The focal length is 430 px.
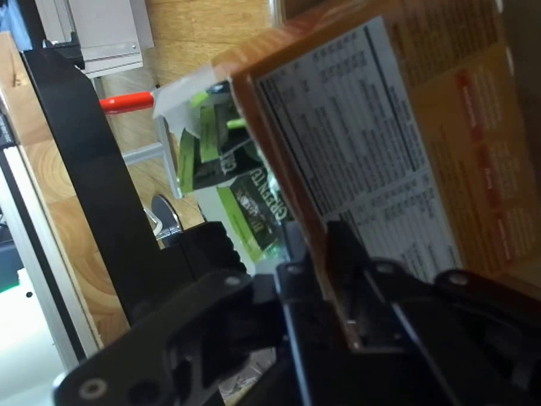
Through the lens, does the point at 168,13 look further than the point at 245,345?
Yes

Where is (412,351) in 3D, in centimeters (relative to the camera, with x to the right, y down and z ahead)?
(3.0, 3.2, 9.6)

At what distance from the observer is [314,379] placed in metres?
0.077

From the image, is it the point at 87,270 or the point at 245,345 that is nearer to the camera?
the point at 245,345

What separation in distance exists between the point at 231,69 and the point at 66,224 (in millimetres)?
323

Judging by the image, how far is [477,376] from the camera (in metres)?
0.081

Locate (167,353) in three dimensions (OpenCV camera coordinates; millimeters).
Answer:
(-22, 32, 91)

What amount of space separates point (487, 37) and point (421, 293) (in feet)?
0.317

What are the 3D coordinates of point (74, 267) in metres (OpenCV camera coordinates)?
(-0.188, 0.062, 0.401)

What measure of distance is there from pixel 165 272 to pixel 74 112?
19.3 cm

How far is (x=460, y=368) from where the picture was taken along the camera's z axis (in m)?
0.084

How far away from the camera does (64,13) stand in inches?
61.82

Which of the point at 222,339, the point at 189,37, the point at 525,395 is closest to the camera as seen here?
the point at 525,395

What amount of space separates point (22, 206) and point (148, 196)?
2.212 m

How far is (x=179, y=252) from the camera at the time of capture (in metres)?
0.471

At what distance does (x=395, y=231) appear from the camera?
0.180 metres

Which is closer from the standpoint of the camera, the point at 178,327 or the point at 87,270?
the point at 178,327

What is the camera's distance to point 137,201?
1.481ft

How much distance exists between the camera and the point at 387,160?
0.550 feet

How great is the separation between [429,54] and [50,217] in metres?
0.375

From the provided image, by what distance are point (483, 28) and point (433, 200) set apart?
0.063 m

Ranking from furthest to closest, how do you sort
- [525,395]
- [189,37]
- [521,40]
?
[189,37], [521,40], [525,395]

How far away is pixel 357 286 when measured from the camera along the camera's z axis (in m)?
0.143
